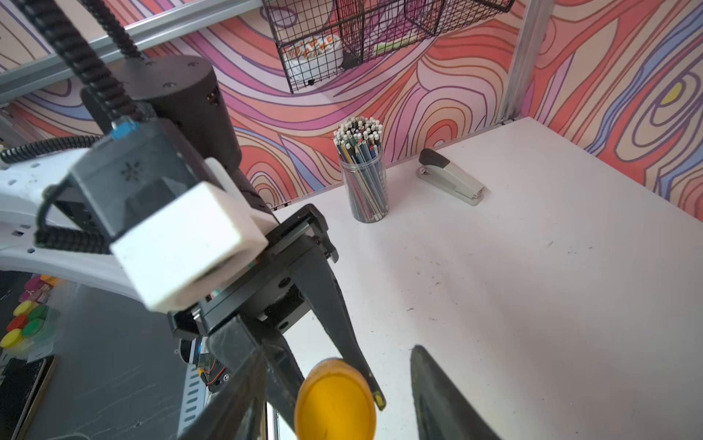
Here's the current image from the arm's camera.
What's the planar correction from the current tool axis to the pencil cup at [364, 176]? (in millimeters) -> right: 42 / down: 47
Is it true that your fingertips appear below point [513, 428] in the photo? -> no
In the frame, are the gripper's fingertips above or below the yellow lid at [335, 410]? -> above
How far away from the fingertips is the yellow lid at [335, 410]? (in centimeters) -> 2.2
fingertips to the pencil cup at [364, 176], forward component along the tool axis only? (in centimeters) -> 37.3
